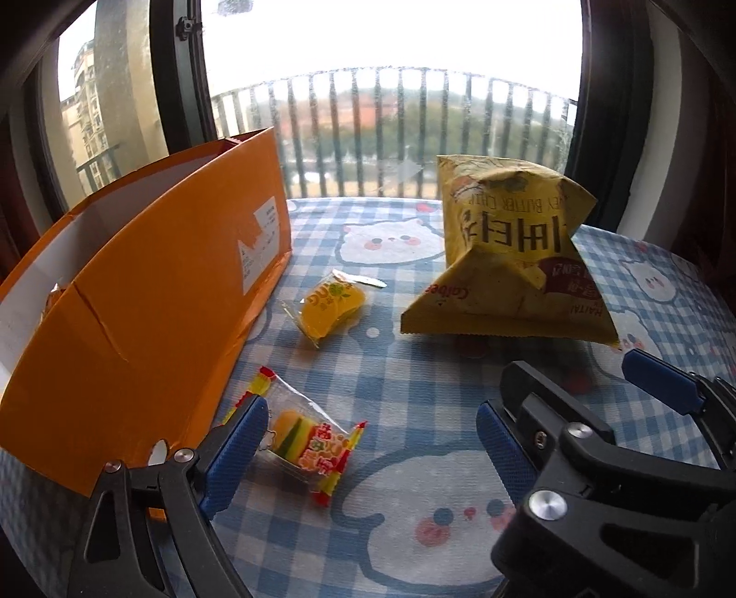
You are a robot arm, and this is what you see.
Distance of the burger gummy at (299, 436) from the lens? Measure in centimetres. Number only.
12.0
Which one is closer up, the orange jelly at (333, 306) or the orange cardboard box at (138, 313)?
orange cardboard box
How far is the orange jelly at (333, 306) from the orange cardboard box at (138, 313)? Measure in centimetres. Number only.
11.9
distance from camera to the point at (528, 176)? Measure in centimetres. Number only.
15.3
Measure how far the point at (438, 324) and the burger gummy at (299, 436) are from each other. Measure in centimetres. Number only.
10.3
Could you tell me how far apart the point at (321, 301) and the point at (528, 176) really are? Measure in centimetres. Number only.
16.5
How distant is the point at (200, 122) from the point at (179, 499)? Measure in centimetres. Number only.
62.1
